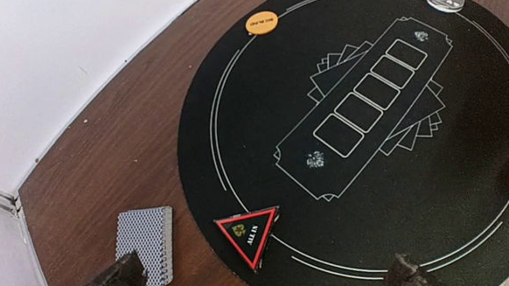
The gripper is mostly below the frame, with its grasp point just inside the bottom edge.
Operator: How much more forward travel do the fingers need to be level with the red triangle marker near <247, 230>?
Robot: That'd be 5.6 inches.
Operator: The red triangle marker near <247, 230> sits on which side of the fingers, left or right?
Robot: My answer: left.
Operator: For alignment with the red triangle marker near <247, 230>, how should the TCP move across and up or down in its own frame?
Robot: It's 0.6 inches left and 4.7 inches down.
